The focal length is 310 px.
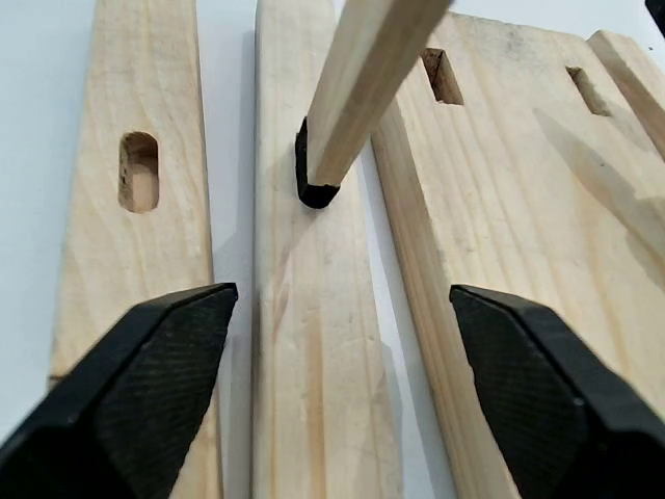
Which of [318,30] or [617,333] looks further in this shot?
[318,30]

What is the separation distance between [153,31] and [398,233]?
131mm

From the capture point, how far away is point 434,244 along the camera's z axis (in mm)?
114

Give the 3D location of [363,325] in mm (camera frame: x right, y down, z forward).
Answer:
(7, 16, 93)

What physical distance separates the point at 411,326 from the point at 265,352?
0.203 ft

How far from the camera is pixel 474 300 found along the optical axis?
0.278 ft

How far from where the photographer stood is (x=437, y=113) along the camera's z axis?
0.454 ft

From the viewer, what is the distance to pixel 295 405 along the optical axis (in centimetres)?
8.4

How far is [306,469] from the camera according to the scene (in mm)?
79

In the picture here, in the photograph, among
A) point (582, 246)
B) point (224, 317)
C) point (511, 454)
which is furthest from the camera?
point (582, 246)

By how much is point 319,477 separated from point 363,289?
5.1 cm

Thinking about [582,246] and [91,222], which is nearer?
[91,222]

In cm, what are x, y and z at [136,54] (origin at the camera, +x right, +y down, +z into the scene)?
(-7.9, -8.5, 12.2)

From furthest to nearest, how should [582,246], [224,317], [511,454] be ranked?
1. [582,246]
2. [224,317]
3. [511,454]

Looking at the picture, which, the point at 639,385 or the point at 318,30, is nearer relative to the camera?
the point at 639,385

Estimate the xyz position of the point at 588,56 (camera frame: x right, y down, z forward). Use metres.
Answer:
(0.149, -0.128, 0.185)

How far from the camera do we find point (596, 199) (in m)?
0.139

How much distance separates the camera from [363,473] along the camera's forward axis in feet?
0.272

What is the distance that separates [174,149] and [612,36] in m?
0.284

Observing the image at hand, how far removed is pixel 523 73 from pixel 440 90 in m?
0.047

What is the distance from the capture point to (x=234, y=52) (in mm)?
159

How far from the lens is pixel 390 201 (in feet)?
0.465

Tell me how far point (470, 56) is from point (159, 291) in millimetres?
179
